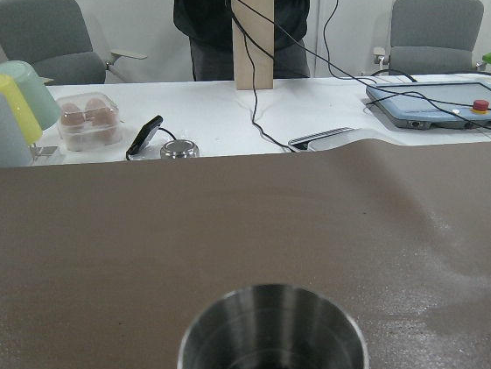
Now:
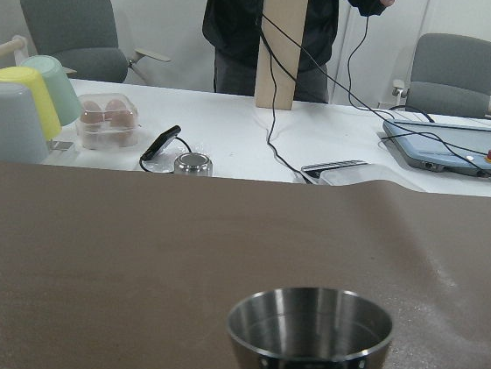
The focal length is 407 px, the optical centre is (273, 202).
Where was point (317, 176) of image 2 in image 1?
[304, 148]
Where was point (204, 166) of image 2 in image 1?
[190, 152]
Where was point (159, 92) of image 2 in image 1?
[138, 87]
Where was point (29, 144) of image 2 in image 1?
[11, 149]
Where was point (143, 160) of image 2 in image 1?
[129, 155]
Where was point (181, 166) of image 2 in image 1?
[167, 154]
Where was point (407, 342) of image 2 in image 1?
[406, 285]
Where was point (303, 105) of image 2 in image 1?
[284, 82]
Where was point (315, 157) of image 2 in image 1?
[301, 130]
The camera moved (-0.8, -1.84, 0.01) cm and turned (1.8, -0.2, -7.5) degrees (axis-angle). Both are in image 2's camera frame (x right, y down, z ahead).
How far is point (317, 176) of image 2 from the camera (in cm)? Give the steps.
Same point in image 1: (304, 148)
Lens distortion: small
With the camera's turn undone = (304, 148) rotated by (-1.8, 0.2, 7.5) degrees = (311, 165)
Shift in y = 165 − 176 = -11 px
Pixels from centre = 165 − 202 = -37 px
Depth = (focal length × move down − pixels from centre × move ahead) / shift = (407 × (-1.84) − (-37) × 0.01) / (-11) = (-748.88 − (-0.37)) / (-11) = -748.51 / (-11) = 68.0 cm
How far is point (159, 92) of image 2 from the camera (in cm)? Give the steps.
Same point in image 1: (138, 87)
Lens distortion: small
With the camera's turn undone = (138, 87) rotated by (-1.8, 0.2, 7.5) degrees = (156, 84)
Shift in y = 84 − 92 = -8 px, too small to triangulate
Depth ≈ 104.7 cm
